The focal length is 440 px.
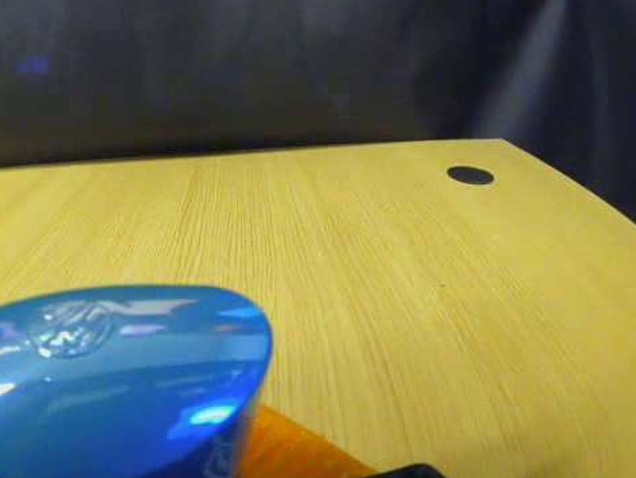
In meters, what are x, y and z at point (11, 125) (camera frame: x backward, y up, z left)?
(-0.469, 0.184, 0.420)

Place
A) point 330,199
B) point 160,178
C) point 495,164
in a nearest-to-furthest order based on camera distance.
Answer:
point 330,199
point 160,178
point 495,164

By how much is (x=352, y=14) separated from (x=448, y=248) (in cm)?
36.6

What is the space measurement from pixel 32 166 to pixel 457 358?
1.990 feet

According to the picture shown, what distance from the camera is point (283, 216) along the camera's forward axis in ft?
1.317

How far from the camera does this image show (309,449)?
0.104 metres

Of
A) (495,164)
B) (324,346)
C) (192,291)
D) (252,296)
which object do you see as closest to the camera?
(192,291)

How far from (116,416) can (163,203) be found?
39.8 centimetres

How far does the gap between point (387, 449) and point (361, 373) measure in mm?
56

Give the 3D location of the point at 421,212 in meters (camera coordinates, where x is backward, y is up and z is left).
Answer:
(-0.413, 0.027, -0.103)

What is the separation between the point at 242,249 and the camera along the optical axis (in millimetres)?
343

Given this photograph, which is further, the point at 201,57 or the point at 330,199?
the point at 201,57

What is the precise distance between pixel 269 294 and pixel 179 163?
1.033ft

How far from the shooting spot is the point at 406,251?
350 mm

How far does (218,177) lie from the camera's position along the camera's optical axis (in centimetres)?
48.8

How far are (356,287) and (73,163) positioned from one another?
0.462 m

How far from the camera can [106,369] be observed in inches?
2.20

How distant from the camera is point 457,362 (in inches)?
9.37

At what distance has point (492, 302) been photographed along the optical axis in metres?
0.289

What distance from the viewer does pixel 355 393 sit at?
21.7 centimetres

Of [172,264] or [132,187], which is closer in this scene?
[172,264]

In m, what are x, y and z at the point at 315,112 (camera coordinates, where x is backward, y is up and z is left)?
(-0.563, 0.189, -0.005)

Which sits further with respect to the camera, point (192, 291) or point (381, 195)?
point (381, 195)
